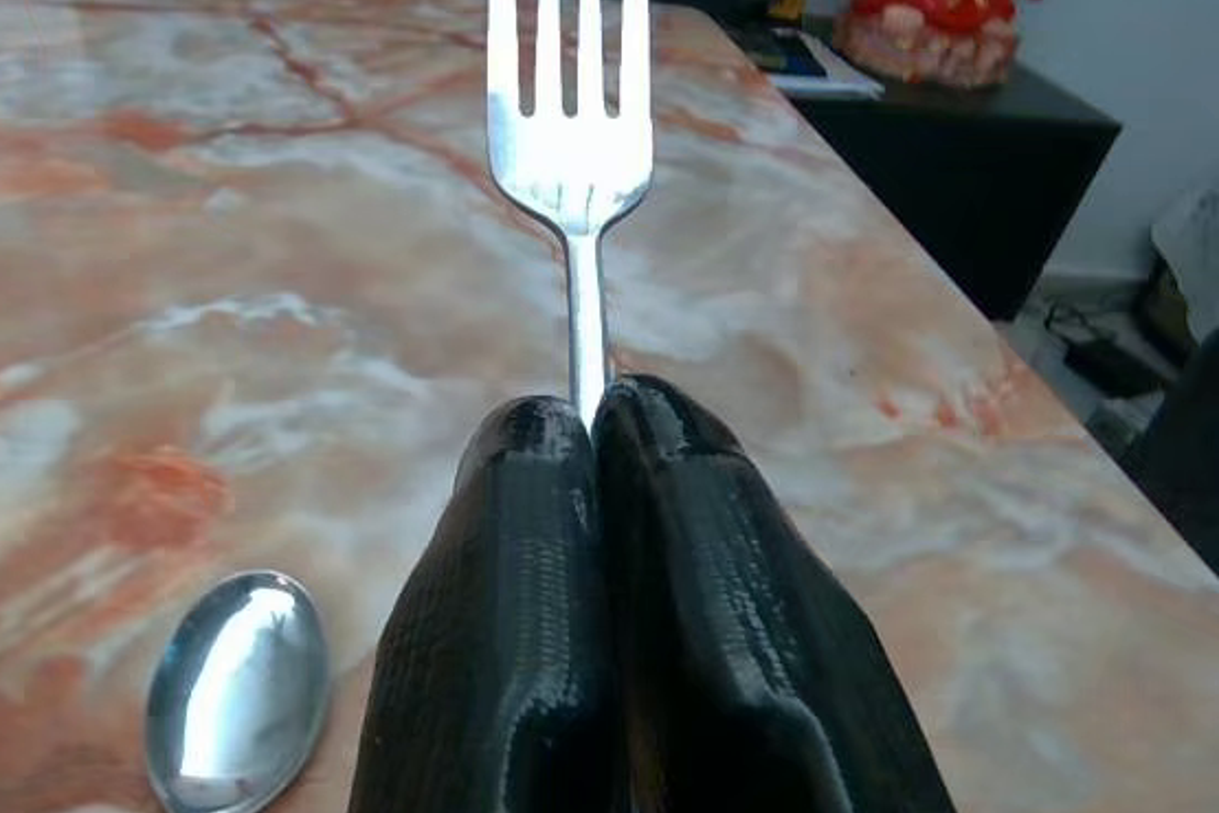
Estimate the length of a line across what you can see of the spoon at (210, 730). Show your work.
Actual size ≈ 3.9 cm
Opposite edges: (146, 730), (321, 730)
Size in pixels = 321 - 146 = 175 px
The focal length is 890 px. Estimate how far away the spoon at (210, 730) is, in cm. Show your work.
Distance = focal length * actual size / size in pixels = 890 * 3.9 / 175 = 19.8 cm
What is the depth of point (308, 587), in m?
0.246
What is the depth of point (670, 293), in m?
0.395
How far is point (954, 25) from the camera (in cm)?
123.7
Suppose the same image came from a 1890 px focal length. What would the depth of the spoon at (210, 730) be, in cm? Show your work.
Distance = focal length * actual size / size in pixels = 1890 * 3.9 / 175 = 42.1 cm
